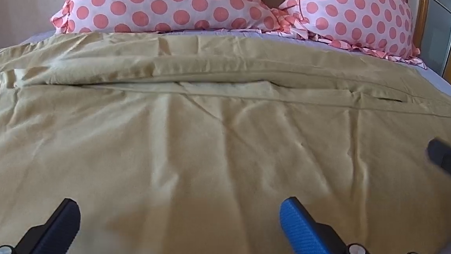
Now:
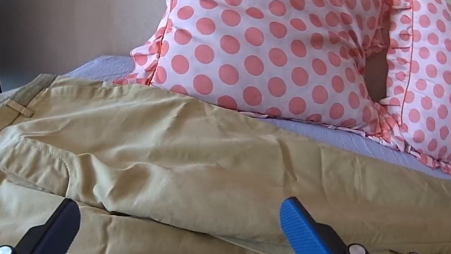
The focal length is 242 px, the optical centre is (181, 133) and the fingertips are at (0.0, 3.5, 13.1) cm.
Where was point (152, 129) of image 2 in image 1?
[62, 53]
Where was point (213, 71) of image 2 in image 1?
[106, 9]
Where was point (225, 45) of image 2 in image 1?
out of view
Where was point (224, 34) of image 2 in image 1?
out of view
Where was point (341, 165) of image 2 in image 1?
[219, 42]
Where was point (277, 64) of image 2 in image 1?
out of view
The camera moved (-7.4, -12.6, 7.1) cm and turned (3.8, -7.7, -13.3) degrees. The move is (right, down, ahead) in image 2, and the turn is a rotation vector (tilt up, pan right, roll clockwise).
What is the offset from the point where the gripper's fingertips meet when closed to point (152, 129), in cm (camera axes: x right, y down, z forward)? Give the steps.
Same point in image 1: (62, 53)
Lens distortion: too large to triangulate
Depth: about 27.3 cm
Right of the camera: about -3.3 cm
Down from the camera: about -0.6 cm
From the fingertips = (right, down, depth) - fingertips = (-3.3, -0.6, 27.3) - (0.0, 3.5, 13.1) = (-3.3, -4.1, 14.2) cm
Between the fingers? no
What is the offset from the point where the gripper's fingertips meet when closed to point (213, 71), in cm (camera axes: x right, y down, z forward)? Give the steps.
Same point in image 1: (106, 9)
Lens distortion: too large to triangulate
Depth: about 32.9 cm
Right of the camera: about 4.5 cm
Down from the camera: about -8.8 cm
From the fingertips = (right, down, depth) - fingertips = (4.5, -8.8, 32.9) - (0.0, 3.5, 13.1) = (4.5, -12.3, 19.8) cm
Between the fingers? no
